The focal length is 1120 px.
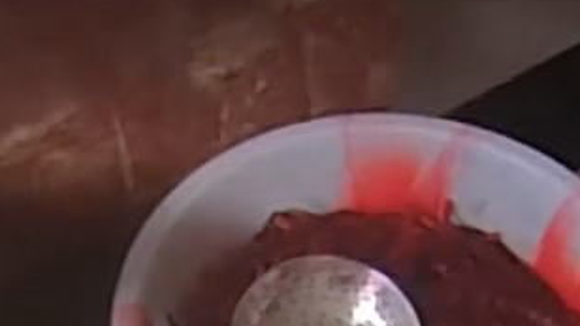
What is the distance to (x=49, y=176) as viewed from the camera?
47.21 inches

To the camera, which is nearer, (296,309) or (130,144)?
(296,309)

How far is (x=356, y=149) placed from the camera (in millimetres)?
1308

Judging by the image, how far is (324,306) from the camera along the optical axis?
3.654 feet

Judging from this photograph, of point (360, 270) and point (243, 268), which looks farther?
point (243, 268)

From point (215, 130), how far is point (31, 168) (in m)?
0.230

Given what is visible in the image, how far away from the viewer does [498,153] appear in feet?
4.277

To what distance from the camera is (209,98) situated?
1278 mm

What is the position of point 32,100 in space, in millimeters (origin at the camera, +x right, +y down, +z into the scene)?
(-265, -64, 1152)

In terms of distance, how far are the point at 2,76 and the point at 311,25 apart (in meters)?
0.379

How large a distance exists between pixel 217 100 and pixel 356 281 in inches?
11.81

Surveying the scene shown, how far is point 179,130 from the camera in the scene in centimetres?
127.5

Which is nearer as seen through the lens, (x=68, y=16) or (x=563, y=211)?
(x=68, y=16)

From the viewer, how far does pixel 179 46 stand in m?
1.226

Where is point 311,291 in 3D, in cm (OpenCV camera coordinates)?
(2.1, 12.7, 111.2)

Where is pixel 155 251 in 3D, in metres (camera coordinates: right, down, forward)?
(-0.143, 0.094, 1.184)

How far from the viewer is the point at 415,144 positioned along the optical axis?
1.317m

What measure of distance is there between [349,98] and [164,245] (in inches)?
12.42

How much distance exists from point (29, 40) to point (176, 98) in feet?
0.655

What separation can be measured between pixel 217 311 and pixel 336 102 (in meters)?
0.309

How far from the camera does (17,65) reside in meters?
1.123
